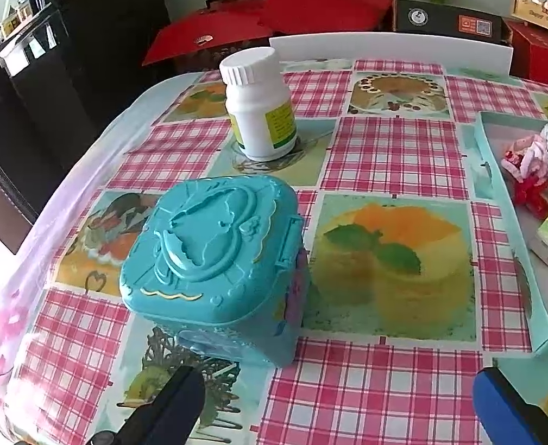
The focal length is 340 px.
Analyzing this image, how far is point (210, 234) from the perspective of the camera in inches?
5.58

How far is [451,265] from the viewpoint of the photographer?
0.20 metres

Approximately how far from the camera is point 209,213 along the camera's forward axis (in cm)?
15.1

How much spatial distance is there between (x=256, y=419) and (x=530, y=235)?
22.5 cm

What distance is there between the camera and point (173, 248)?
0.14m

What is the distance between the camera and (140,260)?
14.8 centimetres

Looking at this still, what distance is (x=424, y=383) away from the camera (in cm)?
15.1

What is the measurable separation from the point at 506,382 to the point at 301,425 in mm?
115

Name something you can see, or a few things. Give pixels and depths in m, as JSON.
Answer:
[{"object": "closed teal plastic box", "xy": [218, 255], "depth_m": 0.132}, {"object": "white pill bottle", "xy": [261, 103], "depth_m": 0.271}]

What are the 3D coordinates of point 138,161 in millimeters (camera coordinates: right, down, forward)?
(-162, -75, 371)

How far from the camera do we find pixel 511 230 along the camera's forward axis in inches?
7.18

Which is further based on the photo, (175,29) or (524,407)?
(175,29)

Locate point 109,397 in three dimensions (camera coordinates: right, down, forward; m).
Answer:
(-0.121, 0.114, 0.191)

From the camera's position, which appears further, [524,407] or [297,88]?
[297,88]

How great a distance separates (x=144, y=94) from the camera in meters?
0.54

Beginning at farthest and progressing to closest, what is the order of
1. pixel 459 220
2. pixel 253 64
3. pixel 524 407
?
pixel 253 64
pixel 459 220
pixel 524 407

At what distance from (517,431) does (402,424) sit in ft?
0.32

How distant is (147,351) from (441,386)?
0.19 metres
